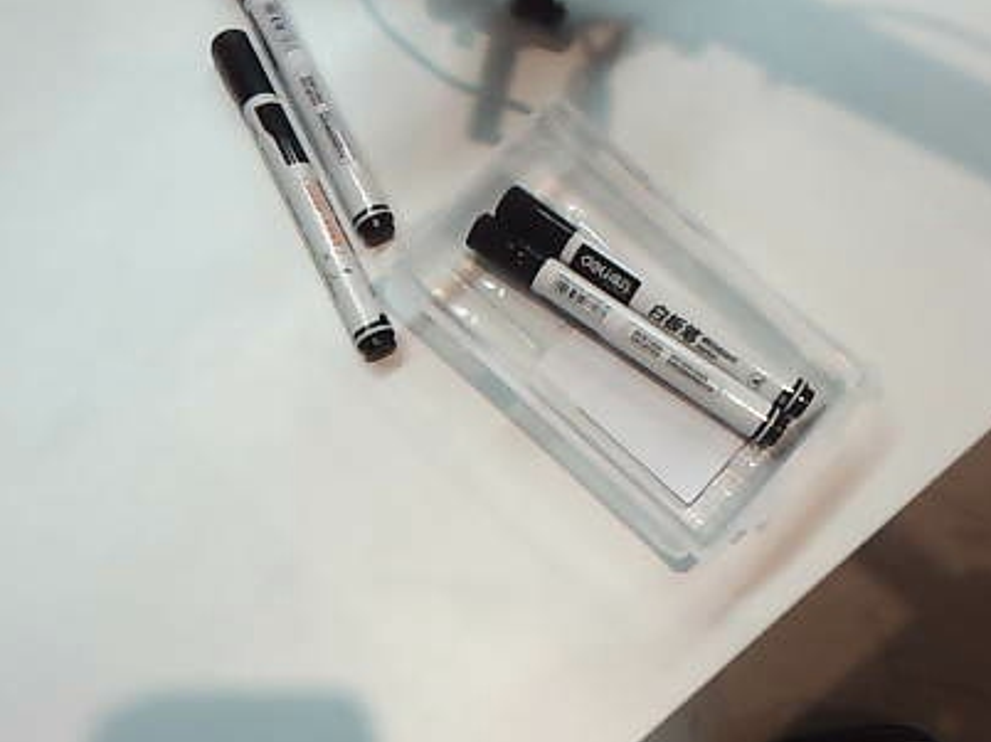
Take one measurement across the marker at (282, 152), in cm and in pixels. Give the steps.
Physical size: about 14.6 cm
Edges: (224, 33), (383, 357)
Size in the image = sqrt((383 - 224)^2 + (357 - 33)^2) = 361 px
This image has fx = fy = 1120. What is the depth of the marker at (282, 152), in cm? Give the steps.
Distance from the camera = focal length * physical size / size in the image = 1120 * 14.6 / 361 = 45.3 cm
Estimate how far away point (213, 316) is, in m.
0.43
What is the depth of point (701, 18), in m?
0.48
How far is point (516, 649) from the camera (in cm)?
41.5
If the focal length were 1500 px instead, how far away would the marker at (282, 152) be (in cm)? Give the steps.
Distance from the camera = focal length * physical size / size in the image = 1500 * 14.6 / 361 = 60.7 cm
